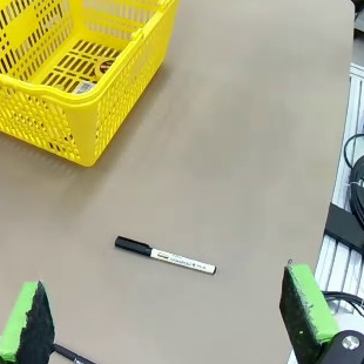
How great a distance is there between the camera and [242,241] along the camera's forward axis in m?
0.584

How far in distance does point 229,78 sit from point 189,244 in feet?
1.106

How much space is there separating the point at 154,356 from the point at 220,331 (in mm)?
87

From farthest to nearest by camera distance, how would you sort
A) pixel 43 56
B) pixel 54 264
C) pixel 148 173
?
pixel 43 56 → pixel 148 173 → pixel 54 264

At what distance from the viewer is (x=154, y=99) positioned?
71.0cm

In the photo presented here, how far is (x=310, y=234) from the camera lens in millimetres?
599

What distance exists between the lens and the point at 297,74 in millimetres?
780

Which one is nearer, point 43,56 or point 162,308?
point 162,308

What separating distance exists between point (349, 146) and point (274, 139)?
0.294 meters

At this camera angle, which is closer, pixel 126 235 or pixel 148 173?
pixel 126 235

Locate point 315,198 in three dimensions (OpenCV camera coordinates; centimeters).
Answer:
(20.5, 2.6, 63.4)

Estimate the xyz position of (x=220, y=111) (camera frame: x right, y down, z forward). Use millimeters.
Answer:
(65, -116, 708)

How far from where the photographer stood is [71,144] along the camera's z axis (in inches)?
22.30

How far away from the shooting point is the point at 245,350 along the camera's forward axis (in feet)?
1.648

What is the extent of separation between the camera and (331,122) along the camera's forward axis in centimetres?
72.1

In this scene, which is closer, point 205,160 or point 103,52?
point 205,160

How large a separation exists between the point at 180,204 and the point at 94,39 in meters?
0.387

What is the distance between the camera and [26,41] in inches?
25.63

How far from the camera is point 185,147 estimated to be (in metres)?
0.661

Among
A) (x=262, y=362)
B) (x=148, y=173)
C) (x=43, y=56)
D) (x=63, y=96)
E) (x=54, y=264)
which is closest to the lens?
(x=63, y=96)

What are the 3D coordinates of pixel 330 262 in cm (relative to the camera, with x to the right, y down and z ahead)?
(26.9, 14.6, 73.1)

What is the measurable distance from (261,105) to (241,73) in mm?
82

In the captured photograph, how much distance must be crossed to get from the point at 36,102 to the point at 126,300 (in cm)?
27.2
